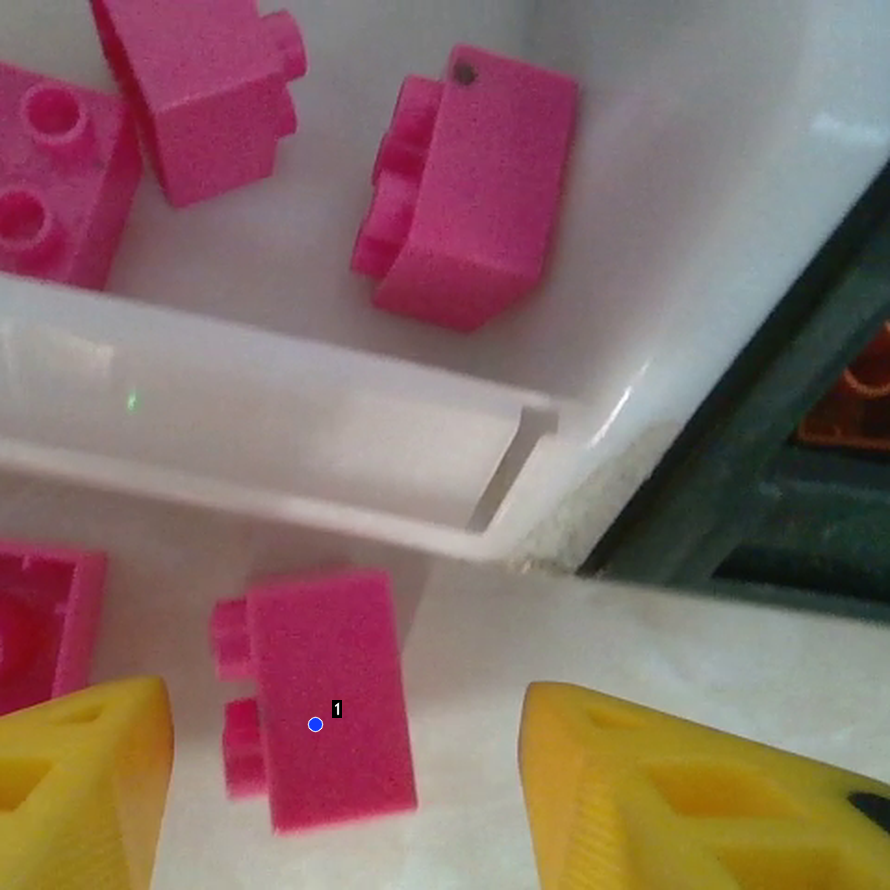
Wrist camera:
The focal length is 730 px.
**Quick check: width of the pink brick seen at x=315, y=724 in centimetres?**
Approximately 2.5 cm

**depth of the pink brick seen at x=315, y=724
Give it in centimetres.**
Approximately 9.4 cm

